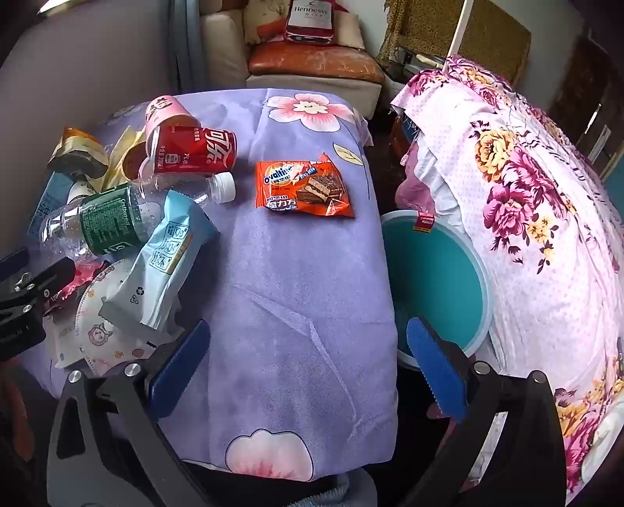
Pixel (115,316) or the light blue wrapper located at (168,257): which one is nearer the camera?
Pixel (115,316).
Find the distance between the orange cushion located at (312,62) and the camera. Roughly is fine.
About 33 inches.
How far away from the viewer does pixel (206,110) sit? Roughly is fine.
About 14 inches.
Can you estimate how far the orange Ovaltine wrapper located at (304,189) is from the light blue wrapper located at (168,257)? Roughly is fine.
About 6 inches.
